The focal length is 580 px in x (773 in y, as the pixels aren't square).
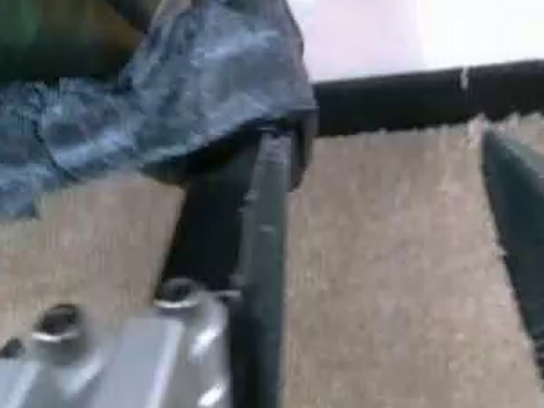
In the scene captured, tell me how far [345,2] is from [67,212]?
342 millimetres

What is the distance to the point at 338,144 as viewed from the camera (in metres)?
0.608

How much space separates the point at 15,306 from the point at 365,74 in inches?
15.21

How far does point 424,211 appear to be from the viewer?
0.541 metres

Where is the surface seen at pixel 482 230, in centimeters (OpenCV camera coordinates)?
(18.9, 1.8, 51.5)

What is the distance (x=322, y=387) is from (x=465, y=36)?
10.87 inches

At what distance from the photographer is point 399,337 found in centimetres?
48.5

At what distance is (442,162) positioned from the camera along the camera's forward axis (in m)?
0.563

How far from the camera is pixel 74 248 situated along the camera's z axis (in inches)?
24.30

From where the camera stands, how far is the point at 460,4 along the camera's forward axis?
51.7 cm

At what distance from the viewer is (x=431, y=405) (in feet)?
1.478

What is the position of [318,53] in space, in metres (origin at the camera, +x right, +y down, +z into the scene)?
(0.046, -0.111, 0.569)

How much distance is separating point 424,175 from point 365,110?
0.080 meters

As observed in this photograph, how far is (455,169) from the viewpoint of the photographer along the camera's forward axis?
1.823 ft
